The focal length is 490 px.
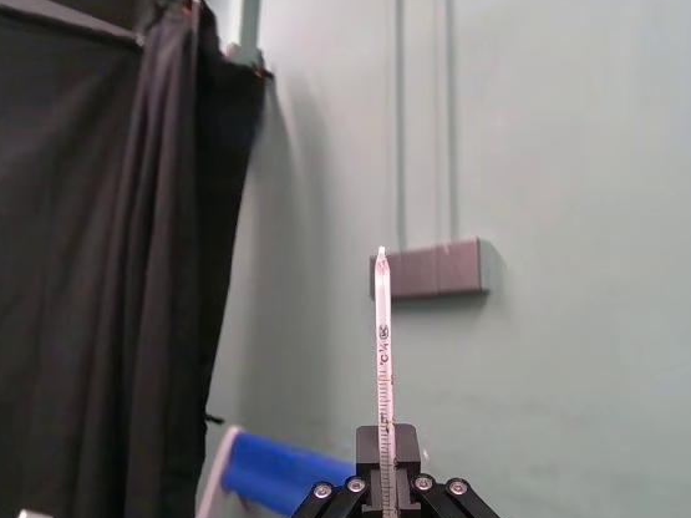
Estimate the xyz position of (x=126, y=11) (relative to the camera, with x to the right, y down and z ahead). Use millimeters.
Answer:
(-1196, -1350, 2690)

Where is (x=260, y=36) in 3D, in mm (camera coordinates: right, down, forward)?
(-276, -725, 1604)

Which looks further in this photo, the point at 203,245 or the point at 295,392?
the point at 203,245

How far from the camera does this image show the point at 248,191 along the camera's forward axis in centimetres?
152.7

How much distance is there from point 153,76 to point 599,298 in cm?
111.0

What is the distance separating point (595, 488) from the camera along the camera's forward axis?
659 millimetres

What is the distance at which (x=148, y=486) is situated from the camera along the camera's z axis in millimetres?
941

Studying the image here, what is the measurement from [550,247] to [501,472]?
36.6 centimetres

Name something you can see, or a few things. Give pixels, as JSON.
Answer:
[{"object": "thermometer", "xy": [382, 355]}]

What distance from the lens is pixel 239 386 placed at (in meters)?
1.42

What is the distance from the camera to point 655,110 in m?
0.67

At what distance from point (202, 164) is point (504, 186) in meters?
0.84

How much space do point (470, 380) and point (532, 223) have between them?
0.28m

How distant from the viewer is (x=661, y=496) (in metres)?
0.60

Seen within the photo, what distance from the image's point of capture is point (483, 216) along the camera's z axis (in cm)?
86.0

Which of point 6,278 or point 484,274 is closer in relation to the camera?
point 484,274

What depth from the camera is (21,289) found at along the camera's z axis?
1.13 m
